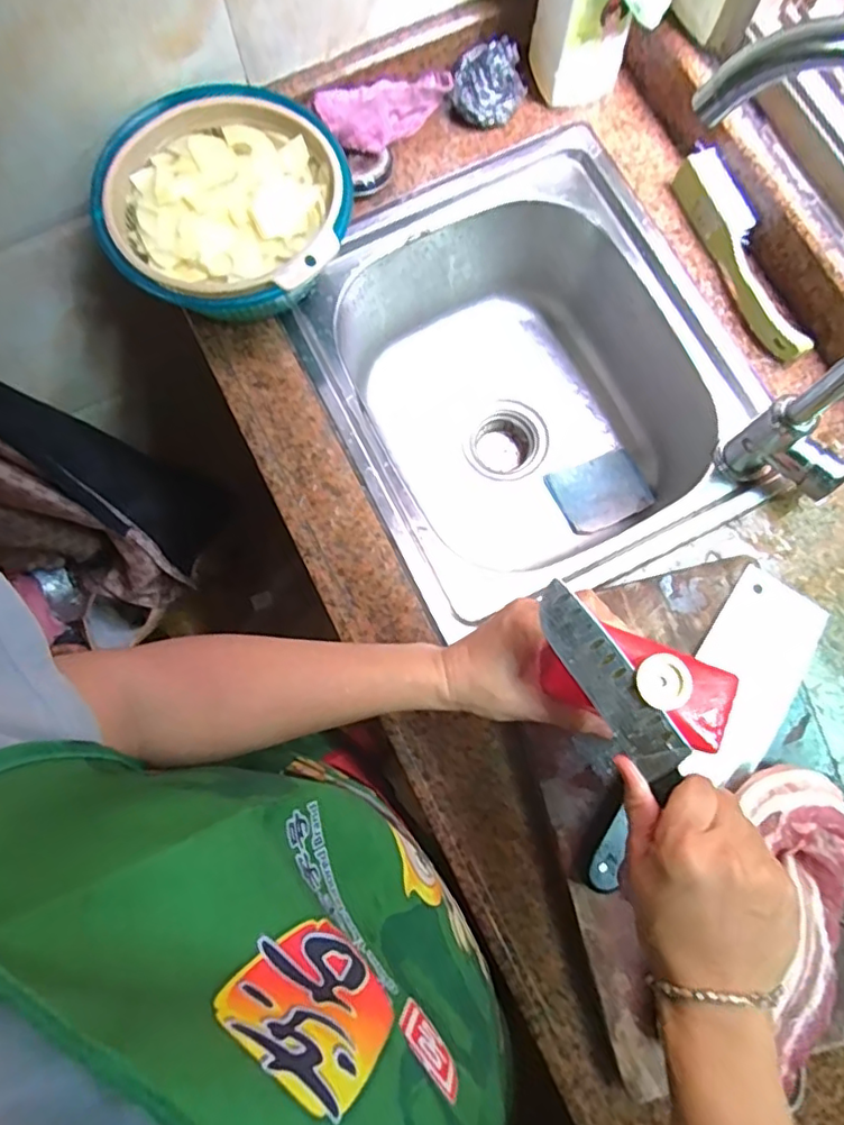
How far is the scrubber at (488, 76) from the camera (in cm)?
67.8
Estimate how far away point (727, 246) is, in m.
0.611
